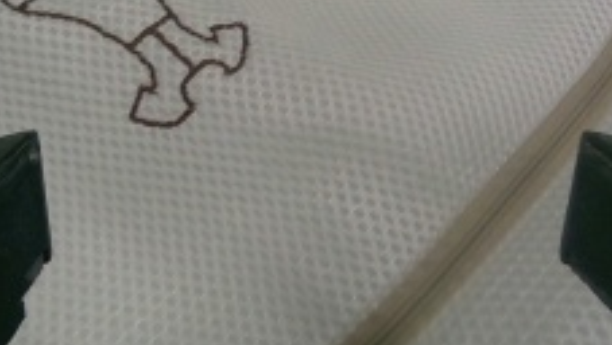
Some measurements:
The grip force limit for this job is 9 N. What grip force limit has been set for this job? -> The grip force limit is 9 N.
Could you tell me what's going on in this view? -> Two dark gripper fingers are at the sides of the view, over a pale dotted mesh material with a brown outline drawing and a beige strip running diagonally across it.
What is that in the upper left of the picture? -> A brown outline drawing
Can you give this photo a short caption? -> Pale mesh fabric with brown line drawing
So how far away from us is the point seen at (494, 206) in this picture in cm? -> 17.5
From the camera's point of view, is the surface at (144, 181) more than 11 cm away? Write 1 for yes and 0 for no. -> 1
